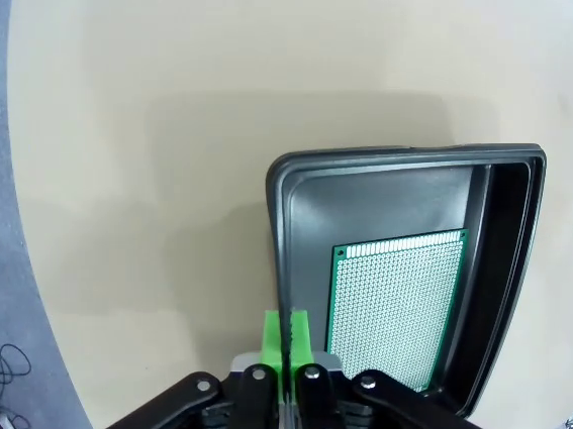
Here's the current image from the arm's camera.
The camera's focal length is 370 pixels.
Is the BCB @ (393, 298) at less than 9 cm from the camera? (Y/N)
N
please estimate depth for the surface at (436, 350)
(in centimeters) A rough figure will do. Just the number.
20
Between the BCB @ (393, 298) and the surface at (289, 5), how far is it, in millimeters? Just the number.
148
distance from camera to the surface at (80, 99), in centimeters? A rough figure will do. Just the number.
13
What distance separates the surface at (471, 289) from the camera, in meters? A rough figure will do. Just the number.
0.18
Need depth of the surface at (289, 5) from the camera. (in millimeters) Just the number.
143
